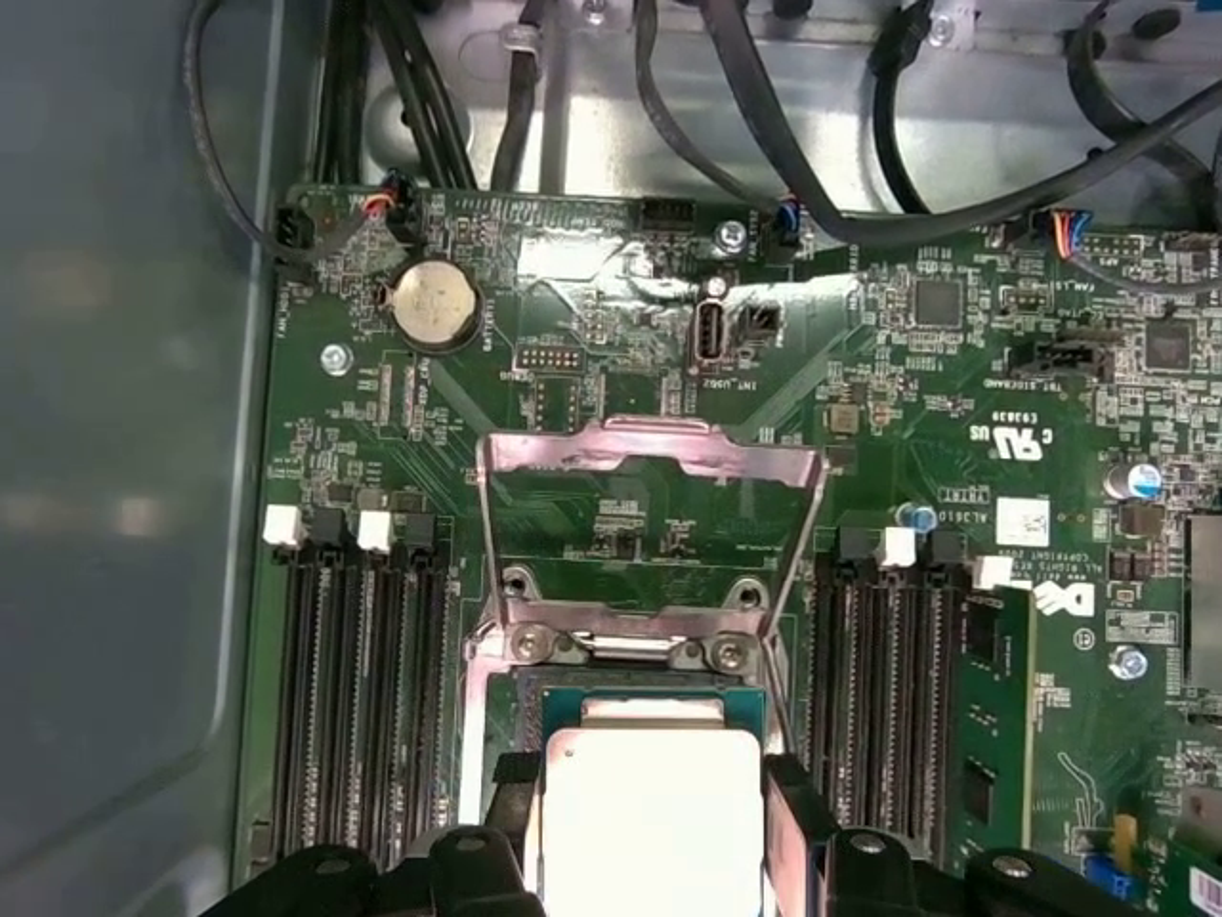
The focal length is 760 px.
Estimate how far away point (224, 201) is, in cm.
15.6
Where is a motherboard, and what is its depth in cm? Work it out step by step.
Pixel: (884, 501)
Opposite edges: (264, 529), (1209, 568)
Span in the image = √((1209 − 264)² + (568 − 529)²) = 946 px
True span ≈ 21.9 cm
Depth = focal length × true span / span in the image = 760 × 21.9 / 946 = 17.6 cm
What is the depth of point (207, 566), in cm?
16.4
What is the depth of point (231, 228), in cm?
16.7
